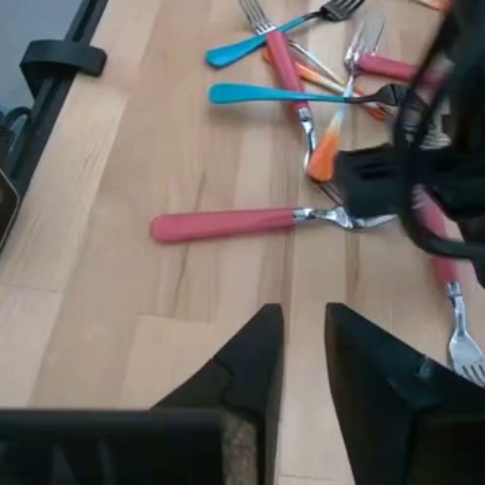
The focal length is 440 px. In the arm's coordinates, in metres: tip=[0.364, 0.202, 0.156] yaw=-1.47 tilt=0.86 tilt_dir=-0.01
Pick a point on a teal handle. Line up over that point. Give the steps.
Teal handle: pixel (222, 55)
Spot straight below the gripper: (246, 405)
Gap right in the image ≈ -0.025 m
Gap up in the image ≈ 0.276 m
Image right, in the arm's axes = (cos(yaw), sin(yaw)) = (cos(-1.47), sin(-1.47)) = (0.101, -0.995)
Image up, in the arm's axes = (-sin(yaw), cos(yaw)) = (0.995, 0.101)
Move = gap right * image right + gap up * image up = -0.025 * (0.101, -0.995) + 0.276 * (0.995, 0.101) = (0.272, 0.053) m
New position = tip + move = (0.364, 0.202) + (0.272, 0.053) = (0.636, 0.255) m
Length of the move = sqrt(0.272^2 + 0.053^2) = 0.277 m
Lined up before moving (within 0.02 m)? 0.277 >= 0.02, so no
